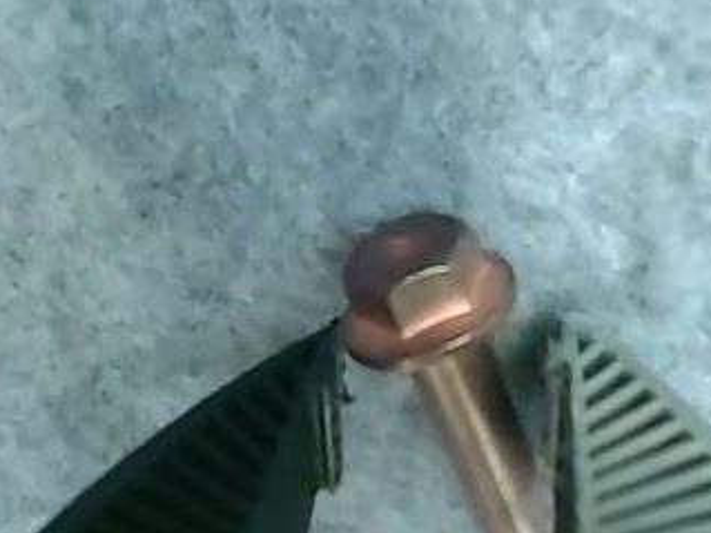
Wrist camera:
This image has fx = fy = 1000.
Estimate how far the surface at x=32, y=453 lies from the surface at x=56, y=1 in the physical scene. [millimeters] Approximately 77 mm.
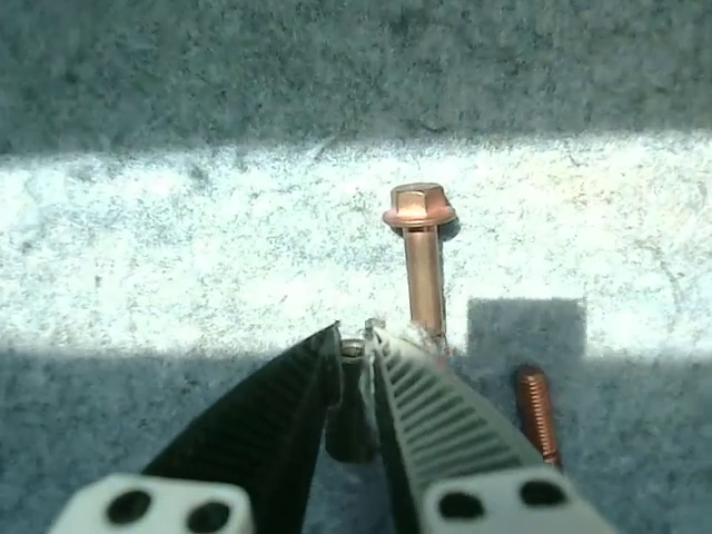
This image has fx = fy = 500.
Estimate how far the surface at x=141, y=448 lies from the surface at x=255, y=481 in the physical scene. [millimeters] Approximately 104 mm.
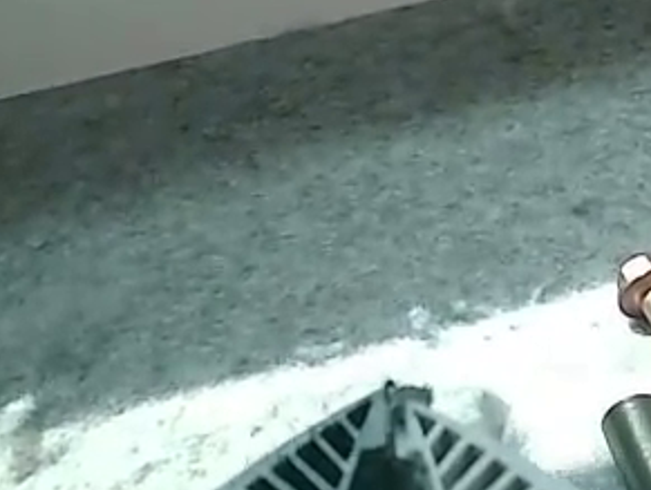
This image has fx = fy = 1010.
Estimate how far the surface at x=381, y=144 lies from the surface at x=620, y=12 in the physical scene. [millimeters] Approximately 126 mm.
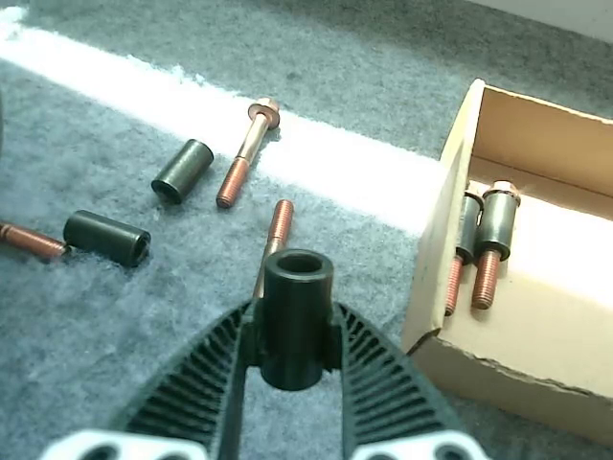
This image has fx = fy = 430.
Estimate how far the surface at x=349, y=230 lies from the surface at x=113, y=128 in the physical scene. [millimeters] Approximately 147 mm.
